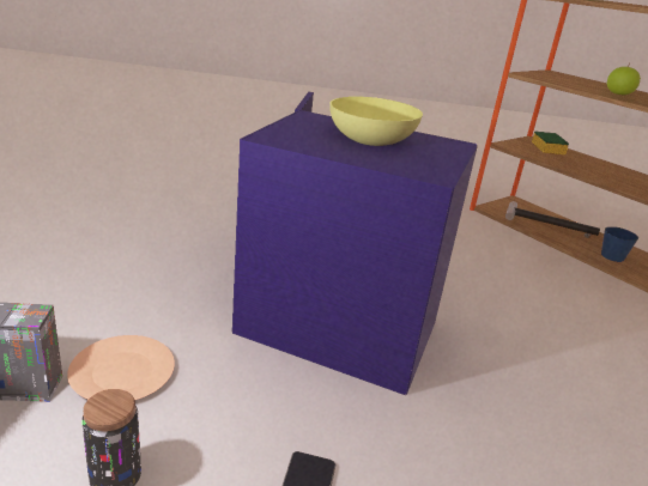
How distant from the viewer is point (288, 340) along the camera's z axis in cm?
111.0

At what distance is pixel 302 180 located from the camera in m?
0.952

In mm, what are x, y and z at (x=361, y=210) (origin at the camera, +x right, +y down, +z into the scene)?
(61, -56, 934)

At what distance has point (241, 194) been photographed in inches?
39.81

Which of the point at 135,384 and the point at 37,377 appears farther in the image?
the point at 135,384

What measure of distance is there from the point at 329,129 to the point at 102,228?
770 millimetres

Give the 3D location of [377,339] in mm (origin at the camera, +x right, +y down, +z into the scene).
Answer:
(98, 176, 1027)

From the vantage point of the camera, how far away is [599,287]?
1.509 meters

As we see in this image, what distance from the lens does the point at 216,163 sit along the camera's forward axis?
2031 millimetres

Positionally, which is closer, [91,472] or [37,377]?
[91,472]

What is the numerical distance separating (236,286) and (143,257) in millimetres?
402

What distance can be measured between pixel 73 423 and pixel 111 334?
236 millimetres

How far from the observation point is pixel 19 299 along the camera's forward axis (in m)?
1.178

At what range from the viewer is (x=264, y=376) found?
105.6 centimetres

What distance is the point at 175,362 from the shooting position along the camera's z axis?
1.063m

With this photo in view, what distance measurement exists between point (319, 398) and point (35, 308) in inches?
20.20

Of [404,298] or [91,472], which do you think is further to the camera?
[404,298]
